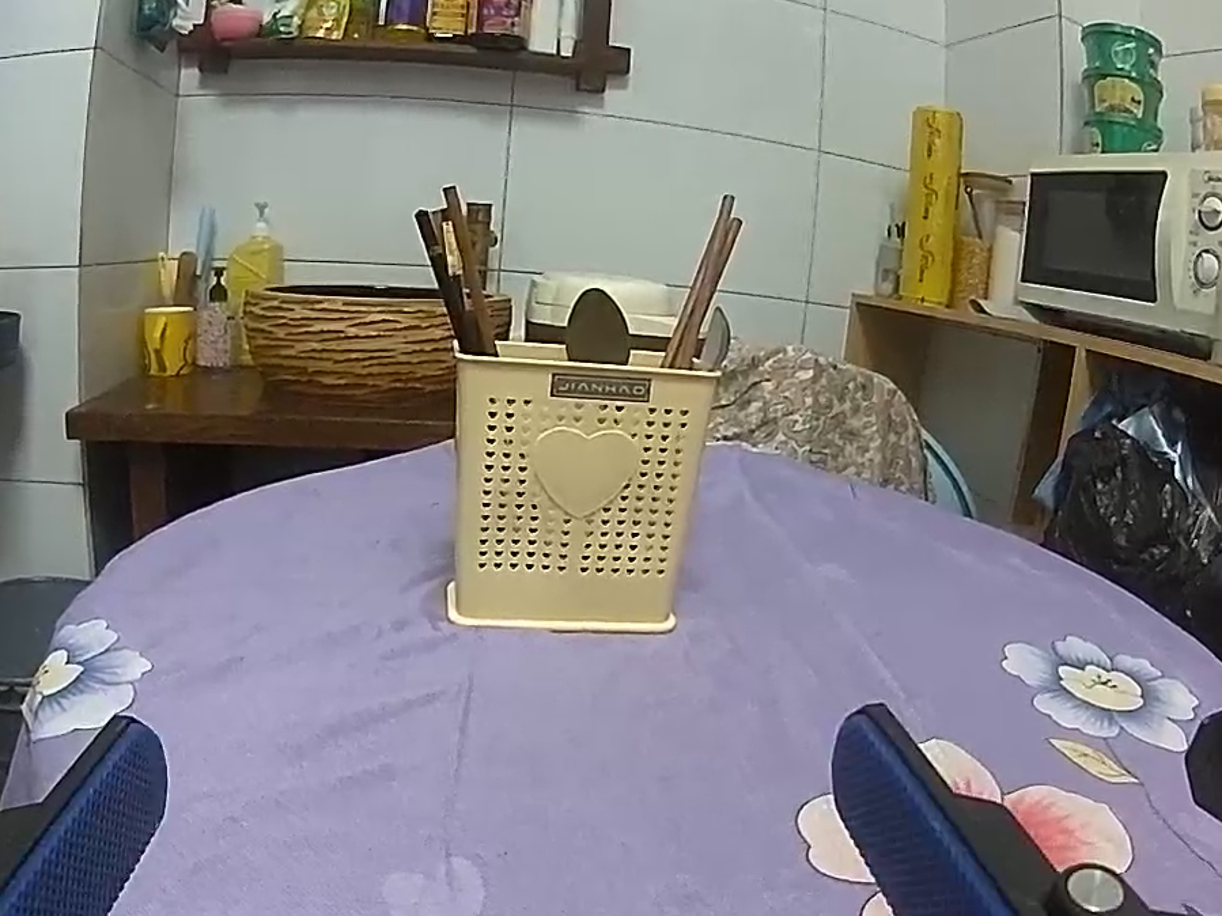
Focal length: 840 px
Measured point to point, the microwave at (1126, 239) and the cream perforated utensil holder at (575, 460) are 98 centimeters apart.
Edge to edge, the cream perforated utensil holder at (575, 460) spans 13 centimeters.
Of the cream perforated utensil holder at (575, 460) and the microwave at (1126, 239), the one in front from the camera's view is the cream perforated utensil holder.
